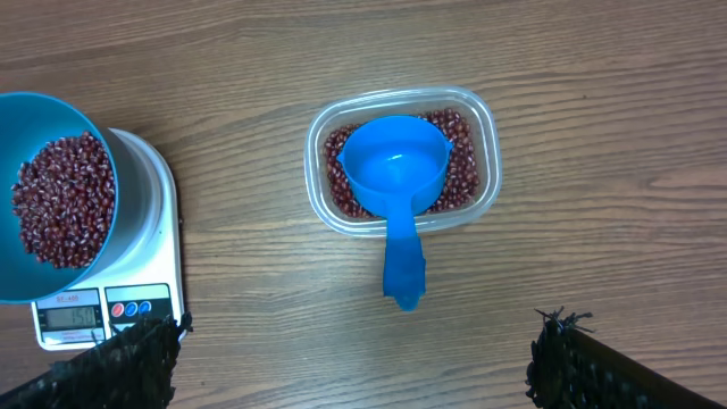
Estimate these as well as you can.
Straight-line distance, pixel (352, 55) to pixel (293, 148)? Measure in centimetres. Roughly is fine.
Straight line: 12 centimetres.
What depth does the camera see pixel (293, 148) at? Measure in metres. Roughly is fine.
Pixel (293, 148) sits about 0.39 metres away.
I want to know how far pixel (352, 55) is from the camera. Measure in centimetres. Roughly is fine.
Depth: 39 centimetres.
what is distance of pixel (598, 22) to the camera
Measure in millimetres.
373 millimetres, roughly.
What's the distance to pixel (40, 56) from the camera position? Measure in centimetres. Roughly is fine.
Its depth is about 41 centimetres.
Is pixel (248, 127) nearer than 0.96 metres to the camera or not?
Yes.
